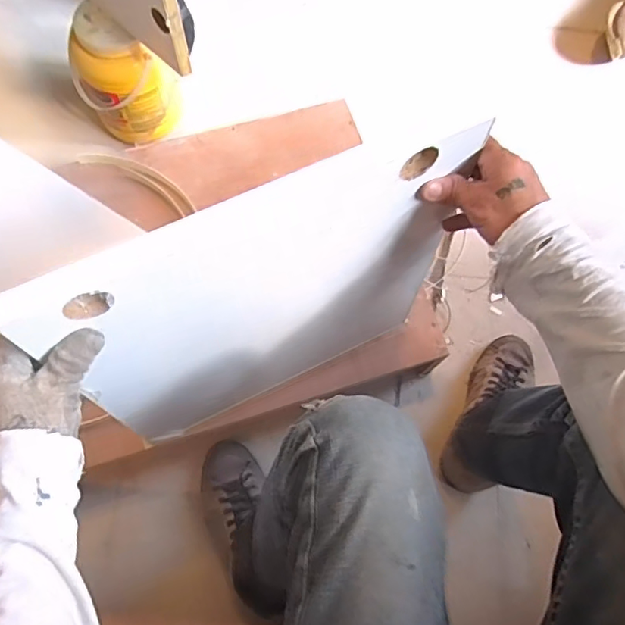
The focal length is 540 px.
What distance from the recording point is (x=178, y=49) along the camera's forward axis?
0.776 m

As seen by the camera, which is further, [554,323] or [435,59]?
[435,59]

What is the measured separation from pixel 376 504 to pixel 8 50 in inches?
46.55

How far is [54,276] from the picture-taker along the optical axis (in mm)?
360

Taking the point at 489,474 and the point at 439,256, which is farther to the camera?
the point at 439,256

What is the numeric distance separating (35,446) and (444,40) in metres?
1.531

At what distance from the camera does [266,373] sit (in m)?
0.679

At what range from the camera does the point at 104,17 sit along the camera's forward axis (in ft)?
2.812

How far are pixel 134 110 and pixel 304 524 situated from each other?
808mm

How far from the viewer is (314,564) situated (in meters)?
0.368

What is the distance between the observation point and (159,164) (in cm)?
88.2

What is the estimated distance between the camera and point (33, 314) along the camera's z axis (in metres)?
0.362

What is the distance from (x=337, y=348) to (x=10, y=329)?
1.380ft

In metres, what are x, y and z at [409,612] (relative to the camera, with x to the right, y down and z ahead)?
(0.065, 0.200, 0.351)

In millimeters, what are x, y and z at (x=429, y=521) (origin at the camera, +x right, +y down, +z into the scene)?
(84, 150, 381)

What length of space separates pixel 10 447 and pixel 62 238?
0.526m

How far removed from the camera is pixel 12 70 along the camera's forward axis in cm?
108.6

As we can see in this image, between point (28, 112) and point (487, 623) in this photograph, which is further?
point (28, 112)

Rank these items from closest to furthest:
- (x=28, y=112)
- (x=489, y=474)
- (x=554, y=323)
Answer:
(x=554, y=323) → (x=489, y=474) → (x=28, y=112)

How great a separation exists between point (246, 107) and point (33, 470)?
161.3 cm

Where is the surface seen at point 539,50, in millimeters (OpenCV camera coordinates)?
(561, -648, 1381)

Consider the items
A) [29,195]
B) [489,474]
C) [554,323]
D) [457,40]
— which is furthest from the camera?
[457,40]

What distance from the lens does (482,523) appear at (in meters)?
0.854
